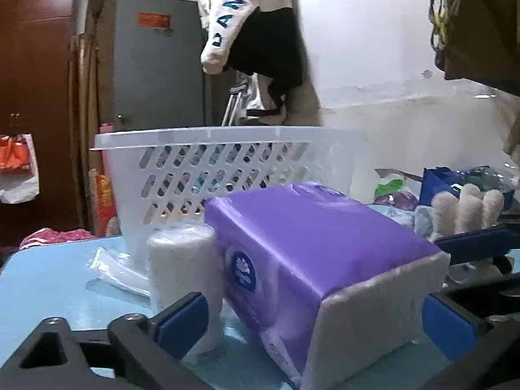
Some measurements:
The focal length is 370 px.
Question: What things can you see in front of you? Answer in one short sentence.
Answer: I can see a purple and white pack, a white roll, a white plastic basket and some clothing hanging behind them.

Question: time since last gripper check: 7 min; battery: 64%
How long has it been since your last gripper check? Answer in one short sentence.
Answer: It has been 7 minutes since my last gripper check.

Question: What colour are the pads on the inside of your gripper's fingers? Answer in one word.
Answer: Blue

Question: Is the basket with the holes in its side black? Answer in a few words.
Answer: No, it's white.

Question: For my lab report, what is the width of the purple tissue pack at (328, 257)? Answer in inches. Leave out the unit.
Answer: 4.2

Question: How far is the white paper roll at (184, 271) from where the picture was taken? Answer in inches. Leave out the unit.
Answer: 7.3

